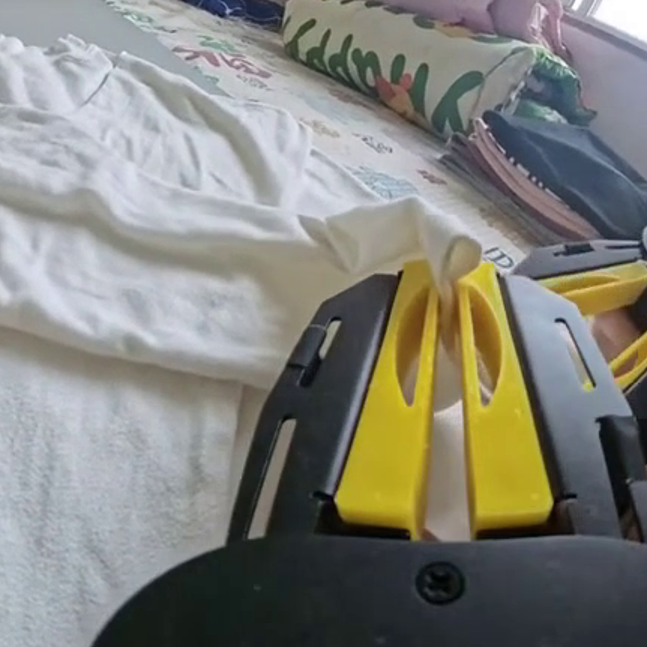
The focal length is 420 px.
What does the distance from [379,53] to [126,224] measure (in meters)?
1.338

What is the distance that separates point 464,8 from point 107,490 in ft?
5.325

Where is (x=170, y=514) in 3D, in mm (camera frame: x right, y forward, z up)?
(-75, 189, -88)

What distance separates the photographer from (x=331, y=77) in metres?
1.507

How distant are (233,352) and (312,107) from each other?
0.863 metres

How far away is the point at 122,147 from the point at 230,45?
3.903 feet

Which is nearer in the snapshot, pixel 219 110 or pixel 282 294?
pixel 282 294

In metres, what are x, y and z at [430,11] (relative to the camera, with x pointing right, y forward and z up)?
(0.330, 1.264, 1.158)

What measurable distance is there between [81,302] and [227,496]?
14.2 cm

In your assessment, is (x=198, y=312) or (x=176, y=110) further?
(x=176, y=110)

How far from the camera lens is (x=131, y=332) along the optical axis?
242 millimetres

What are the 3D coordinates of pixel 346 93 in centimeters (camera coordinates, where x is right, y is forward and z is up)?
(4.1, 130.7, 76.8)

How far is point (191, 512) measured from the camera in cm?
19.3

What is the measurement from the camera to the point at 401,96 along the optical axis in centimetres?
127.3

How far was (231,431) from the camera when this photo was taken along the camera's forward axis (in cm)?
23.4

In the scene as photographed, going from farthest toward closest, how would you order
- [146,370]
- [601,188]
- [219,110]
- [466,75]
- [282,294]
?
1. [466,75]
2. [601,188]
3. [219,110]
4. [282,294]
5. [146,370]

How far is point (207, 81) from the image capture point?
77.9cm

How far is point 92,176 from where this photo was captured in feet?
1.091

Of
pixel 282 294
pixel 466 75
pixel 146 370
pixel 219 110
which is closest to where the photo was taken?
pixel 146 370

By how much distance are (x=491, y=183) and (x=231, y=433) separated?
0.852 meters

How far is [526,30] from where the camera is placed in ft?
3.524

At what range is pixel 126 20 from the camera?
110.6 cm

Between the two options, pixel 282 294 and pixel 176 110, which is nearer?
pixel 282 294
